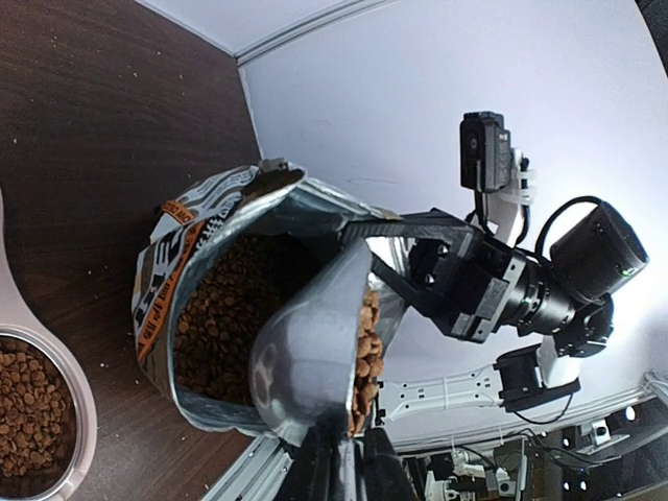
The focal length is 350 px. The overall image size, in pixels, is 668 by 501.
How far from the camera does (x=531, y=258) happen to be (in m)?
0.254

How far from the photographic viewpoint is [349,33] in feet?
2.228

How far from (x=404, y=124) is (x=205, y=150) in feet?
1.300

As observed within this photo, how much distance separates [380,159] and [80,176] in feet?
1.817

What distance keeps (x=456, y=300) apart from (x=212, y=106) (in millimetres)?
557

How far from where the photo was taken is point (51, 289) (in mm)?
238

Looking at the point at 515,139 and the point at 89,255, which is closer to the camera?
the point at 89,255

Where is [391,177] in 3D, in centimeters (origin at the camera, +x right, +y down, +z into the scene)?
(9.9, -16.8, 70.0)

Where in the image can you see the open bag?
(224, 314)

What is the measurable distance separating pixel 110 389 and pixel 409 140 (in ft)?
2.155

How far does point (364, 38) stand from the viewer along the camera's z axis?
0.672m

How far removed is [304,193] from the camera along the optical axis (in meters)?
0.171

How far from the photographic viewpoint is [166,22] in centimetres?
46.6

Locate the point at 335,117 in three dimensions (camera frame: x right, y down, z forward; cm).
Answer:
(-1.7, -30.7, 71.3)

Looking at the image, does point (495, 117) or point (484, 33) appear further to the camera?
point (484, 33)

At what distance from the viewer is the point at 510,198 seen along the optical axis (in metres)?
0.213

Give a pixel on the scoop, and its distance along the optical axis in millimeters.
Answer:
(304, 356), 97 millimeters

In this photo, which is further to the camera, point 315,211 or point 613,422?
point 613,422

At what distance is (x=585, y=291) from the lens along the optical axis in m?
0.216
